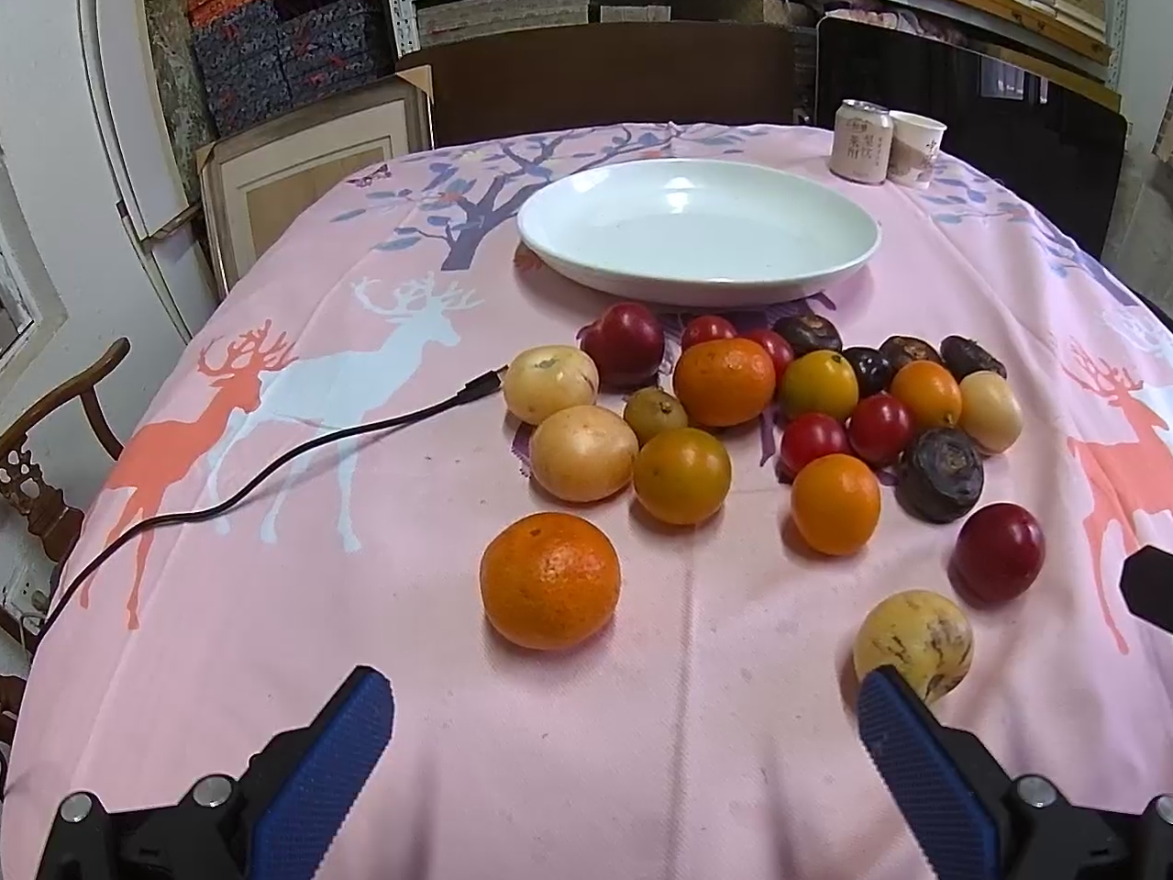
Prompt: Could you tell me the width of the large orange at (552, 571)? Give it in centimeters. Digits only.
Response: 4.5

Prompt: hey which is further back, the yellow fruit at (919, 633) or the white plate
Response: white plate

Prompt: farther from camera: the large orange at (552, 571) or the small orange at (838, 493)?
Response: small orange

